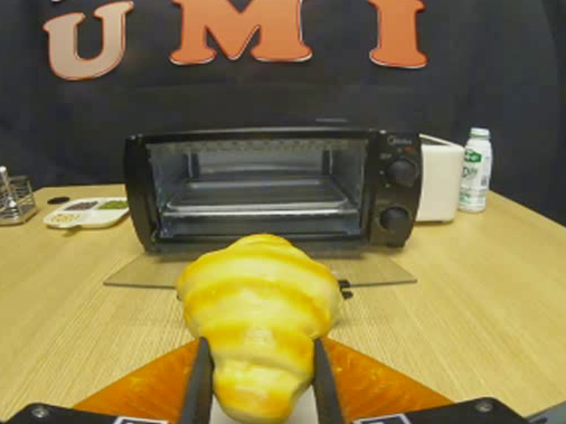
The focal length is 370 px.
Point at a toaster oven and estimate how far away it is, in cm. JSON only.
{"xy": [275, 187], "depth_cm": 53.6}
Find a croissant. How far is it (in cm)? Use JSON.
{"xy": [258, 324], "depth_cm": 13.5}
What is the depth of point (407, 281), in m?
0.385
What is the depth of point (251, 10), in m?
0.840
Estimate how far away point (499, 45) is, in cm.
80.3
